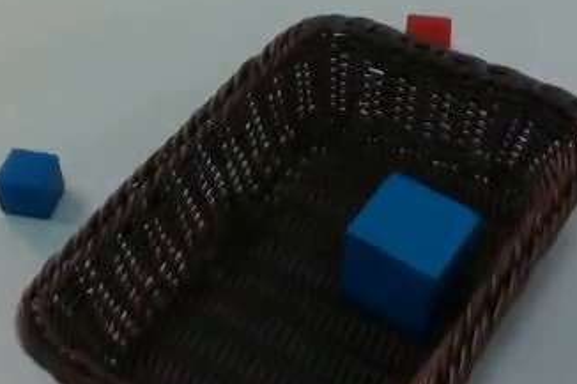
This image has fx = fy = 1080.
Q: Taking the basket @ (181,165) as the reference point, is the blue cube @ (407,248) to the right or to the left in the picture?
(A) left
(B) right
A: (B) right
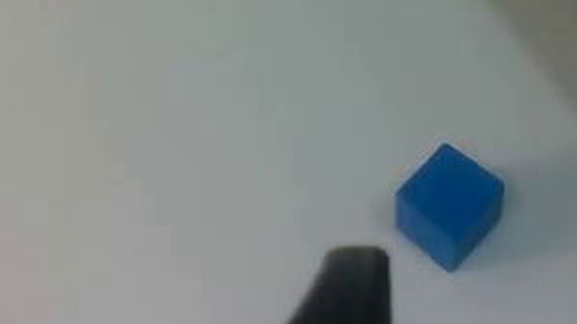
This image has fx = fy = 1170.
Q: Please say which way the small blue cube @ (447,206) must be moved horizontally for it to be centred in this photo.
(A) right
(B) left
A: (B) left
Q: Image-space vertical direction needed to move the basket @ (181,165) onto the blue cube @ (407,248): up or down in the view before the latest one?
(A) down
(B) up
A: (A) down
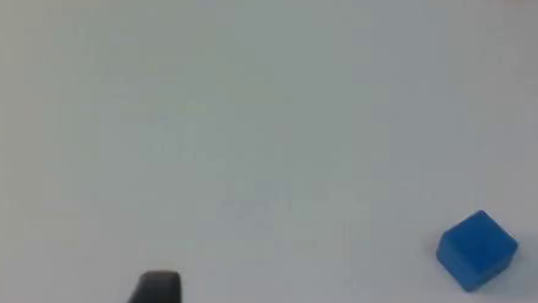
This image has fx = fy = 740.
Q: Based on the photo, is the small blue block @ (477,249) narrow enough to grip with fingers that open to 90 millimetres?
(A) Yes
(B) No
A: (A) Yes
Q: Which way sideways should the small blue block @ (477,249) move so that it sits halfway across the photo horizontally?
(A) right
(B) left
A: (B) left
